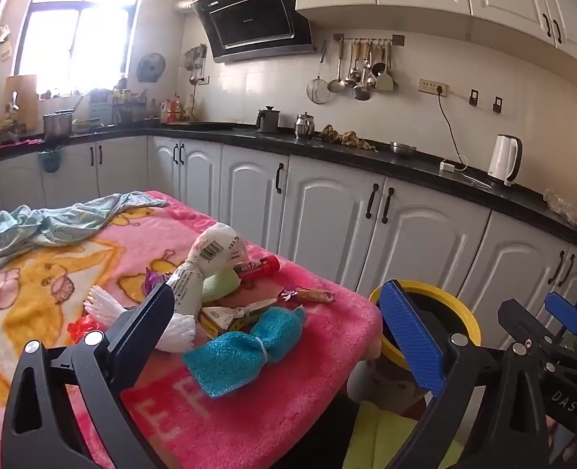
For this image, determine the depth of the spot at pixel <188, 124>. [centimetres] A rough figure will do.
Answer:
Estimated at 140 cm.
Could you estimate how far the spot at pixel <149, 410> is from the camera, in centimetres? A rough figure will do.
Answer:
About 18 cm.
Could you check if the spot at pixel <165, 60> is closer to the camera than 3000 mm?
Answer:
Yes
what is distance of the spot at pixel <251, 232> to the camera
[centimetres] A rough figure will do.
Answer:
The spot at pixel <251, 232> sits about 124 cm away.
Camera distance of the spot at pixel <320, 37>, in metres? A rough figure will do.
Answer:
Around 1.21 m.
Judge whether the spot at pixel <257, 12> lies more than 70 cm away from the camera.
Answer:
Yes
